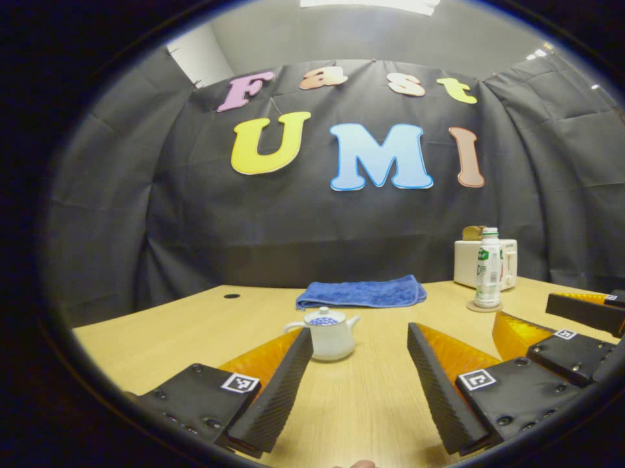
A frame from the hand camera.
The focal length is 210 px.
1. For this image, determine the depth of the blue-patterned lid located at (x=325, y=318). Roughly is fine.
28 cm
2. Give me the depth of the round coaster located at (x=484, y=307). Roughly is fine.
33 cm
3. Taking depth into account, what's the distance between pixel (x=387, y=149) and the folded blue towel located at (x=361, y=292)? Roughly is fine.
60 cm
4. Pick the farther one: the folded blue towel located at (x=361, y=292) or pixel (x=296, y=230).
Pixel (x=296, y=230)
5. Depth check: is pixel (x=387, y=149) in front of pixel (x=260, y=133) from the camera's point of view?
Yes
